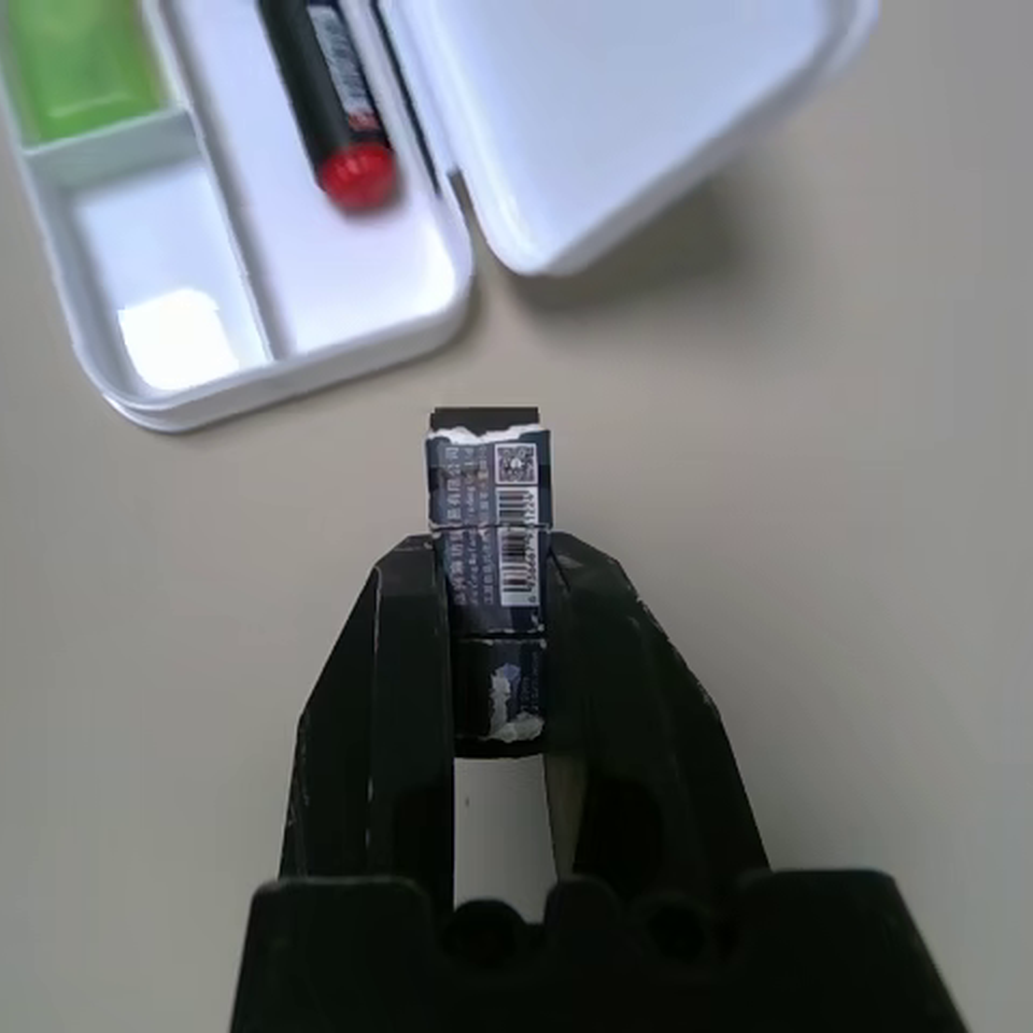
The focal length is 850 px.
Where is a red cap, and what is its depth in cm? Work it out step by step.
Position in the image: (360, 173)
Endpoints: (319, 176), (394, 176)
Apparent size = 394 − 319 = 75 px
Real size ≈ 1.7 cm
Depth = focal length × real size ÷ apparent size = 850 × 1.7 ÷ 75 = 19.3 cm
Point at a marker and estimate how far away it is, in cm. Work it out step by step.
Position in the image: (328, 74)
Endpoints: (296, 112), (369, 87)
Apparent size = √((369 − 296)² + (112 − 87)²) = 77 px
Real size ≈ 1.7 cm
Depth = focal length × real size ÷ apparent size = 850 × 1.7 ÷ 77 = 18.8 cm
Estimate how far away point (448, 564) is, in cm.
11.2
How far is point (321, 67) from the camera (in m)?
0.18
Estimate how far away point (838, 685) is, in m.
0.19
